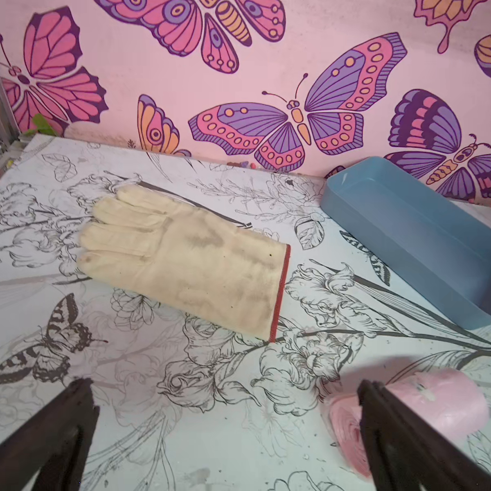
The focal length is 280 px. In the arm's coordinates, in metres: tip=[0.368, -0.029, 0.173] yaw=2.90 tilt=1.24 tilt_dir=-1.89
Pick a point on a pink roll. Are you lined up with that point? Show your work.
Pink roll: at (439, 394)
Spot straight below the gripper: (185, 464)
Offset right in the image ≈ 0.204 m
Offset up in the image ≈ 0.042 m
Image right, in the arm's axes = (cos(yaw), sin(yaw)) = (cos(2.90), sin(2.90)) = (-0.971, 0.239)
Image up, in the arm's axes = (-sin(yaw), cos(yaw)) = (-0.239, -0.971)
Move = offset right × image right + offset up × image up = 0.204 × (-0.971, 0.239) + 0.042 × (-0.239, -0.971) = (-0.208, 0.008) m
Goal = tip + move = (0.368, -0.029) + (-0.208, 0.008) = (0.160, -0.021) m
Distance to move = √((-0.208)² + 0.008²) = 0.208 m
Lined up (within 0.02 m)? 0.208 ≥ 0.02, so no
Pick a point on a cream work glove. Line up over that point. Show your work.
Cream work glove: at (163, 249)
Spot straight below the gripper: (185, 464)
Offset right in the image ≈ -0.046 m
Offset up in the image ≈ 0.181 m
Image right, in the arm's axes = (cos(yaw), sin(yaw)) = (cos(2.90), sin(2.90)) = (-0.971, 0.239)
Image up, in the arm's axes = (-sin(yaw), cos(yaw)) = (-0.239, -0.971)
Move = offset right × image right + offset up × image up = -0.046 × (-0.971, 0.239) + 0.181 × (-0.239, -0.971) = (0.001, -0.187) m
Goal = tip + move = (0.368, -0.029) + (0.001, -0.187) = (0.369, -0.216) m
Distance to move = √(0.001² + (-0.187)²) = 0.187 m
Lined up before the move (within 0.02 m)? 0.187 ≥ 0.02, so no
